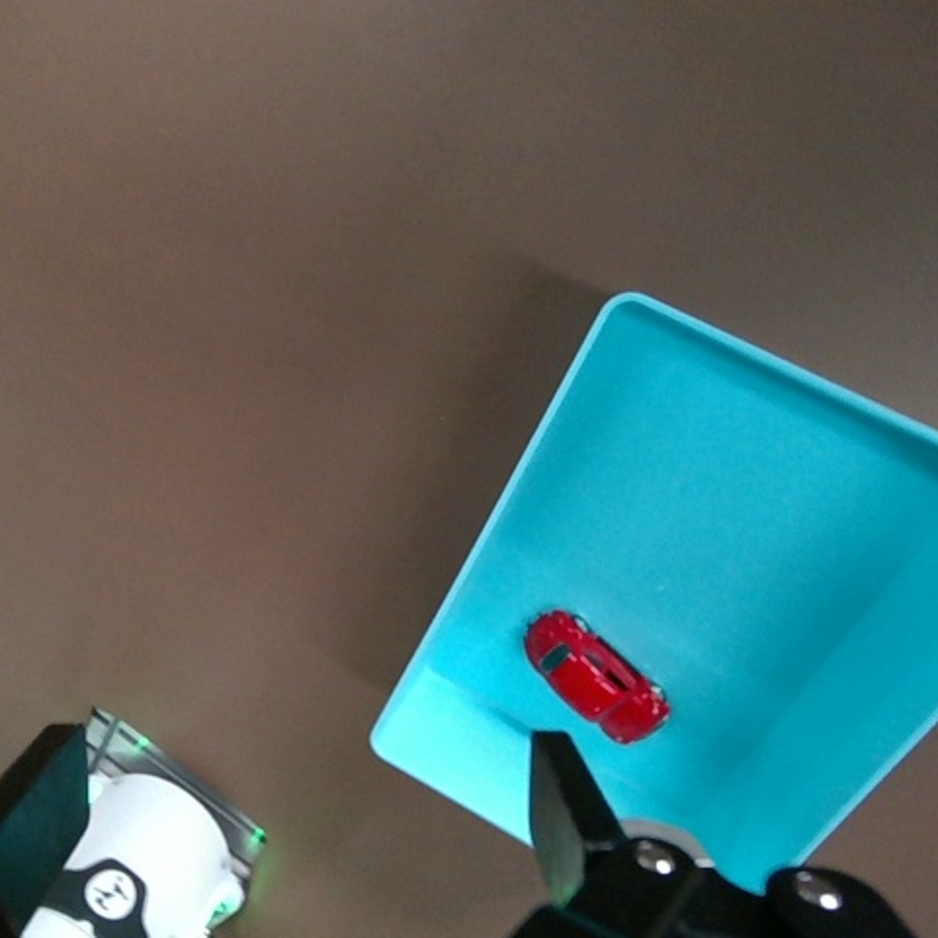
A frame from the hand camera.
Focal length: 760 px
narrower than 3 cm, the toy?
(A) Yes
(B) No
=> (B) No
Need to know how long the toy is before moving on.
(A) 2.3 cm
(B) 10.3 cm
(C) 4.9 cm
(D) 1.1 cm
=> (B) 10.3 cm
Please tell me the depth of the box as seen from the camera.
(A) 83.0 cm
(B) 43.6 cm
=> (B) 43.6 cm
